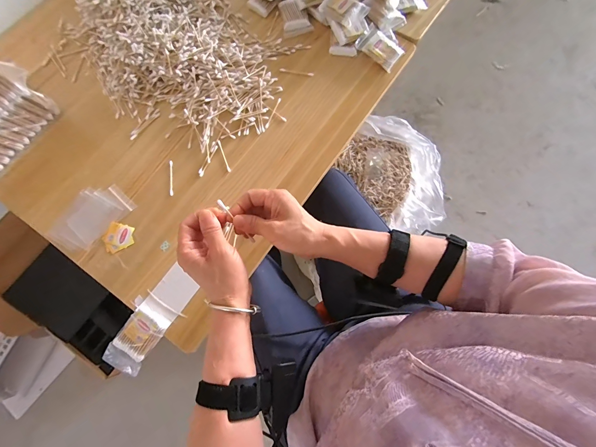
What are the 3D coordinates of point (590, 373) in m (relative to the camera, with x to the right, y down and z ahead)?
(0.178, 0.091, 0.169)

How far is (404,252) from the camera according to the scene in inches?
12.75

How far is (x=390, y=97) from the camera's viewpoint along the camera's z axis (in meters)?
1.206

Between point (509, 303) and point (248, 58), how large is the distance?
0.640 metres

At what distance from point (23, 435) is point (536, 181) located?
95.81 inches

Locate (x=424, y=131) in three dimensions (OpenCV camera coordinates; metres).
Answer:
(0.529, -0.383, 1.162)

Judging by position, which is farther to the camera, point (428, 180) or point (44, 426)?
point (44, 426)

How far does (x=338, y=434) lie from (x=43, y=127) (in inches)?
31.99

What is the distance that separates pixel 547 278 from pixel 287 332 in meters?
0.347

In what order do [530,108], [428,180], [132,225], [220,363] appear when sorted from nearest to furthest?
[220,363] → [132,225] → [428,180] → [530,108]

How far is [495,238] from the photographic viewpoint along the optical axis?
3.318 feet

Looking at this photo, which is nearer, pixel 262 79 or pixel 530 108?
pixel 262 79

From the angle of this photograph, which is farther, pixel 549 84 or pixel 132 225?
pixel 549 84

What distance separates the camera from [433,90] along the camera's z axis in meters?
1.214

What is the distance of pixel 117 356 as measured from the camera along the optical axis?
1.623 ft

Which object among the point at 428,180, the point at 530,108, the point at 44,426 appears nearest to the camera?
the point at 428,180

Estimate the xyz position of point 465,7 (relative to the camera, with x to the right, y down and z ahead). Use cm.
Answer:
(75.6, -97.4, 125.4)

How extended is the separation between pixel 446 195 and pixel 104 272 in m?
1.112

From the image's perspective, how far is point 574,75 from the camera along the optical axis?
43.01 inches

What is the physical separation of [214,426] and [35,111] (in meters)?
0.705

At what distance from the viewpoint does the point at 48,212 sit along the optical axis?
565mm

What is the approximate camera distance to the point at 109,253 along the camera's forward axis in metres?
0.531

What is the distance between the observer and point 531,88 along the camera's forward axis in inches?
44.23
